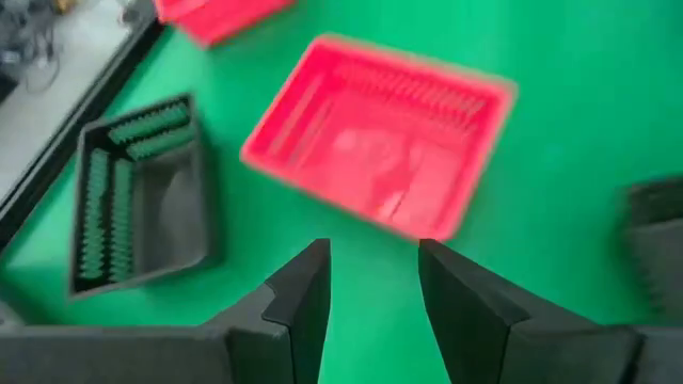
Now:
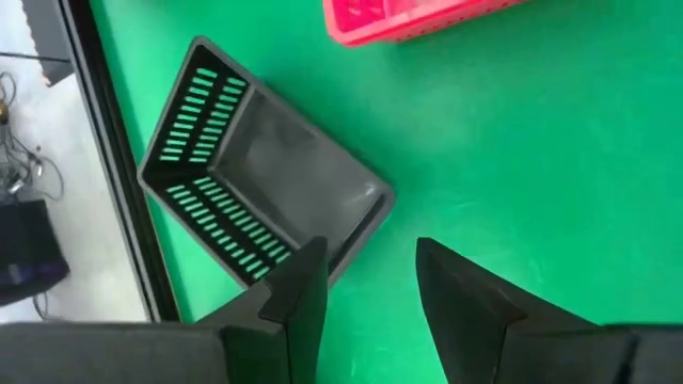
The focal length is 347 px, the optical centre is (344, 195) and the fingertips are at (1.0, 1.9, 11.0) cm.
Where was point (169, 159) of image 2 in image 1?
[112, 138]
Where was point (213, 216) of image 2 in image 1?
[103, 193]
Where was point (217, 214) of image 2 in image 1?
[106, 194]
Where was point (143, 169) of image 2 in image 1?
[91, 129]
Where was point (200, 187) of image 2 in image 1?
[116, 168]
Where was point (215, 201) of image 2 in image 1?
[115, 184]
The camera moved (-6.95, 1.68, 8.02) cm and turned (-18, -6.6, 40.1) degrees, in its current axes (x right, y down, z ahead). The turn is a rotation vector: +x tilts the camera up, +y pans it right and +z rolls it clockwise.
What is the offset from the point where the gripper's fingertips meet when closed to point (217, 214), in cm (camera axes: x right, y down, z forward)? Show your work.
Same point in image 1: (106, 194)
Lens distortion: small
With the camera's turn undone = (106, 194) rotated by (18, 6.6, -40.1) degrees = (177, 226)
Shift in x = 177 - 217 = -40 px
Pixels from centre = 177 - 344 = -167 px
Depth = (focal length * move right - pixels from centre * move ahead) / shift = (347 * (-6.95) - (-167) * 8.02) / (-40) = (-2411.65 - (-1339.34)) / (-40) = -1072.31 / (-40) = 26.8 cm
Right of the camera = (x - centre x) * depth / focal length = (217 - 344) * 26.8 / 347 = -9.8 cm
Down from the camera = (y - centre y) * depth / focal length = (214 - 195) * 26.8 / 347 = 1.5 cm
Offset = (right, down, depth) - fingertips = (-9.8, 1.5, 26.8) - (1.0, 1.9, 11.0) = (-10.8, -0.4, 15.8) cm
Between the fingers? no
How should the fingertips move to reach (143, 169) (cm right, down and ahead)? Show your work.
Same point in image 1: (91, 129)
Lens distortion: small, but there's too little parallax to triangulate reliably
Estimated depth: about 23.9 cm
Right of the camera: about -14.0 cm
Down from the camera: about -1.8 cm
Offset = (right, down, depth) - fingertips = (-14.0, -1.8, 23.9) - (1.0, 1.9, 11.0) = (-15.0, -3.7, 12.9) cm
Between the fingers? no
